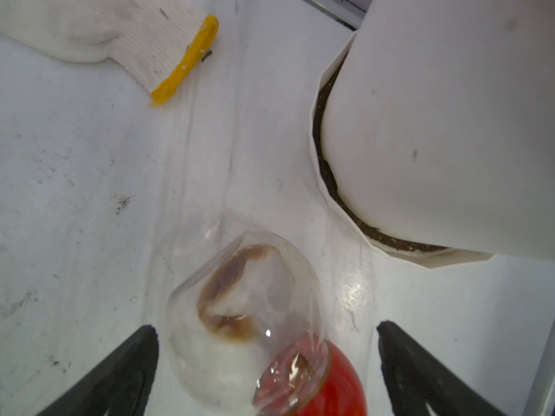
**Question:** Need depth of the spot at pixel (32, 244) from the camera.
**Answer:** The spot at pixel (32, 244) lies at roughly 5.6 in from the camera.

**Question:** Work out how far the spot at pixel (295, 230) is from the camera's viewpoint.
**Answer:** The estimated depth of the spot at pixel (295, 230) from the camera is 6.4 in.

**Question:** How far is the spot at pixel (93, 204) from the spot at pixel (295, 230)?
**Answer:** The estimated distance from the spot at pixel (295, 230) to the spot at pixel (93, 204) is 5.4 in.

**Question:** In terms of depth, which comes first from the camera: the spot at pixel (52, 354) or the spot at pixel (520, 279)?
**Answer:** Of the two, the spot at pixel (52, 354) and the spot at pixel (520, 279), the one nearest the camera is the spot at pixel (52, 354).

